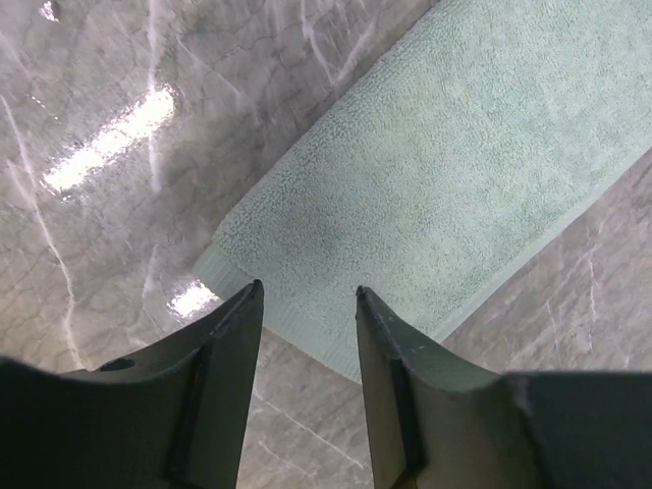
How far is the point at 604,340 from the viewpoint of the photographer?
25.6 cm

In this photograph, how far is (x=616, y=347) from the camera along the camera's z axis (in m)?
0.262

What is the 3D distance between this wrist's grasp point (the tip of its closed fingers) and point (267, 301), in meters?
0.041

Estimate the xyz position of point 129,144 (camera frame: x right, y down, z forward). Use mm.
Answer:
(-74, -39, 150)

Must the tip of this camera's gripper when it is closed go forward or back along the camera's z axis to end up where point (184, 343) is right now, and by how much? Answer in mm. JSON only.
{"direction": "back", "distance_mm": 61}

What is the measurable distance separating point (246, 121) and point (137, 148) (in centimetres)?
4.3

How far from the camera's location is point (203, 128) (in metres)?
0.154

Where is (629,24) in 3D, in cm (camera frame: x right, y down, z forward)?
(13.7, -10.0, 17.8)

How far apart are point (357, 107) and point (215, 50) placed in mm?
59

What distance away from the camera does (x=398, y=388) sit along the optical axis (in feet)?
0.224

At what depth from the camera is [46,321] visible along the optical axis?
164 mm

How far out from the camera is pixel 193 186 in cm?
16.1

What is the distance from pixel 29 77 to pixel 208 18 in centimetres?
6.5

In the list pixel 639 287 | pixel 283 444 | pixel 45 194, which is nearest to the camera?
pixel 45 194

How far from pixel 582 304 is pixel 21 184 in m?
0.290

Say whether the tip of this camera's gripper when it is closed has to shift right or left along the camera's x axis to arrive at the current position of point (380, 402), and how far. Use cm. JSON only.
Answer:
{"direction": "right", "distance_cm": 1.8}

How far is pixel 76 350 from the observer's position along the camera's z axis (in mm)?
171

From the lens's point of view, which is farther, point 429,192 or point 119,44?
point 429,192

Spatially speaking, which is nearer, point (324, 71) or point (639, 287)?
point (324, 71)

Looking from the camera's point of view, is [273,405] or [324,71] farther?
[273,405]

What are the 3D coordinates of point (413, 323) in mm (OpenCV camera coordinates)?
(46, 40, 209)

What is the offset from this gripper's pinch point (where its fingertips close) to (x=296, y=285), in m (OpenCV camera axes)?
(-0.007, 0.000, 0.036)

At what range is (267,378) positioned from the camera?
20.1 centimetres

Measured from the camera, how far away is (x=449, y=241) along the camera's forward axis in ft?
0.647

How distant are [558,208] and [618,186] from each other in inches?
1.72

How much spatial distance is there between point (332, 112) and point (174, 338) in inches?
4.40

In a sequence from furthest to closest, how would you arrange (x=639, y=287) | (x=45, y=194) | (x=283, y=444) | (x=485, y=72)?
(x=639, y=287), (x=283, y=444), (x=485, y=72), (x=45, y=194)
